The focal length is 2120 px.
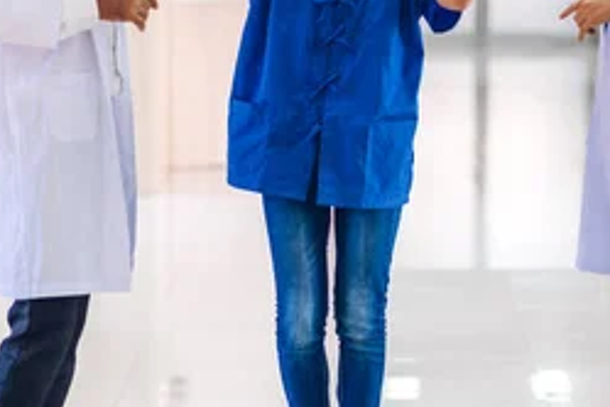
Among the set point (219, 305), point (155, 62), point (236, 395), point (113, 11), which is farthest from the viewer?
point (155, 62)

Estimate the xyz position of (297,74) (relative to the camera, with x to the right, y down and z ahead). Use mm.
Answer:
(-15, -267, 4392)

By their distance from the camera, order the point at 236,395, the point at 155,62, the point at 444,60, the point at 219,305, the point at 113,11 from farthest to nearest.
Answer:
1. the point at 444,60
2. the point at 155,62
3. the point at 219,305
4. the point at 236,395
5. the point at 113,11

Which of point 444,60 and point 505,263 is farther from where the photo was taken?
point 444,60

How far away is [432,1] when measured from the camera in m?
4.37

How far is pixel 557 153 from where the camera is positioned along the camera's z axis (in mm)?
10979

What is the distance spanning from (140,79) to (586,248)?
544 centimetres

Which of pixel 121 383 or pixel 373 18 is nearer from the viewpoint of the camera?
pixel 373 18

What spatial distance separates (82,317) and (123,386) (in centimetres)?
160

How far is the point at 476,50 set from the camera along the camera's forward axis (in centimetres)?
1755

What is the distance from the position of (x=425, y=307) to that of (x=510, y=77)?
8.39 metres

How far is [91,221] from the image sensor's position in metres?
4.09

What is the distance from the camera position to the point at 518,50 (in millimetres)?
17508

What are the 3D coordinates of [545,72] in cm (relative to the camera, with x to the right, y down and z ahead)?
(176, -96, 1548)

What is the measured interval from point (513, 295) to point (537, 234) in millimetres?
1359

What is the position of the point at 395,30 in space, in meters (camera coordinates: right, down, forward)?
(0.19, -0.36, 4.40)

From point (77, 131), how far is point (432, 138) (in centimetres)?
763

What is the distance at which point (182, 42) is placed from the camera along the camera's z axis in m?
10.2

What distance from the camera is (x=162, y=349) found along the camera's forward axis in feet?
20.6

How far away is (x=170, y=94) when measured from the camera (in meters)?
10.2

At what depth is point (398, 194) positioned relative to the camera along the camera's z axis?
14.5ft

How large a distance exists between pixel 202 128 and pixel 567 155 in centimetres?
196

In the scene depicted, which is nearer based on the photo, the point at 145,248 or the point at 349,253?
the point at 349,253
